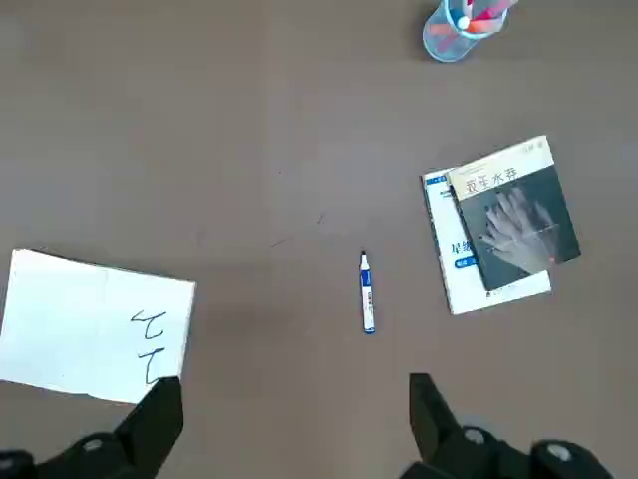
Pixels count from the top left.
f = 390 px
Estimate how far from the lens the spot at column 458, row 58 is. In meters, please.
The depth is 0.614 meters.
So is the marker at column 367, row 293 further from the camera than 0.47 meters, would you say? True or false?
True
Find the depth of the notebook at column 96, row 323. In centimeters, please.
Roughly 62.0 centimeters.
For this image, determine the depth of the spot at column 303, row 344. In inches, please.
Its depth is about 25.4 inches.
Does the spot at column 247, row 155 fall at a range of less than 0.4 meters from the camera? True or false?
False
